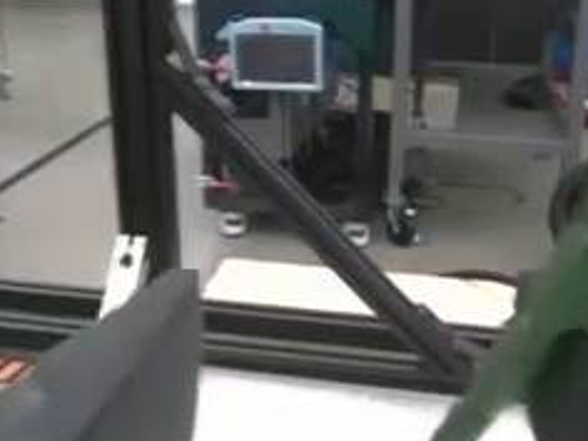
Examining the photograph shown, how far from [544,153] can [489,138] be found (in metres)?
0.186

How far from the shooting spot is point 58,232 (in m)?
2.887

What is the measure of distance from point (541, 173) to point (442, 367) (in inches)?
114.08

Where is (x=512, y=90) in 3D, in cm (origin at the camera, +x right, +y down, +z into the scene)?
(82.4, -49.3, 303.4)

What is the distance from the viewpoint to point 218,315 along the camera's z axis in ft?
2.161

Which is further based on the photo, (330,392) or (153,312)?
(330,392)

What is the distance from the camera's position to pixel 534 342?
100mm

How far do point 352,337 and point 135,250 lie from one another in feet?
0.588

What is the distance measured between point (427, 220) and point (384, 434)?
240.7cm

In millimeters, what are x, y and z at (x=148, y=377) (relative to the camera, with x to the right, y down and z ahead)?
(-15, 16, 82)

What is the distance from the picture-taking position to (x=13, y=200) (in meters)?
3.189

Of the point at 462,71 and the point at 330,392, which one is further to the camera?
the point at 462,71

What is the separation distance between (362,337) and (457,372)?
8.1 centimetres

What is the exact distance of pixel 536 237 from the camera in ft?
9.076

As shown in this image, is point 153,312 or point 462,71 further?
point 462,71

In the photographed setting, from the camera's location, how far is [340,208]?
2.868m

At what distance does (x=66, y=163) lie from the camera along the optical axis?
3.593 m

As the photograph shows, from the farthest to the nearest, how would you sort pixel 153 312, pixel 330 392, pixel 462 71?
pixel 462 71
pixel 330 392
pixel 153 312

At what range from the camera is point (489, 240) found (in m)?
2.749

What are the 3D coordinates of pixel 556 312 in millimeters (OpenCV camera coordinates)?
(31, 11, 95)

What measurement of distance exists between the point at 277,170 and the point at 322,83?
204.2cm

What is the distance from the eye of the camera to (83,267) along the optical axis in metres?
2.631

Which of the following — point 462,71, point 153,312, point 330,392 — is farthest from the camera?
point 462,71
